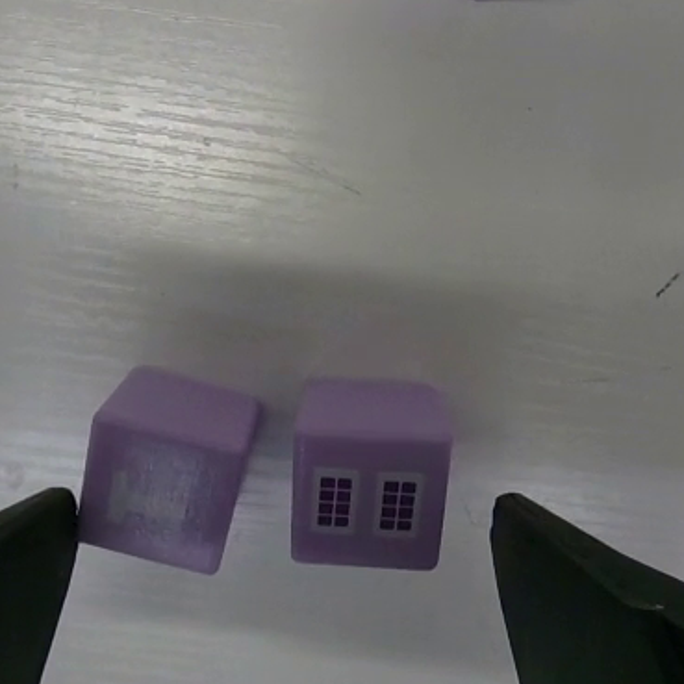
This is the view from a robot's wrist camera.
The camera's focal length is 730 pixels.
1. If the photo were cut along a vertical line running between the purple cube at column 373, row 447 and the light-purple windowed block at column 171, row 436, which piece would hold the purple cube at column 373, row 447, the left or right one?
right
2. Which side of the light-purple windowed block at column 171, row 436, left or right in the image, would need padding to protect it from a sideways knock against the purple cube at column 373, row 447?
right
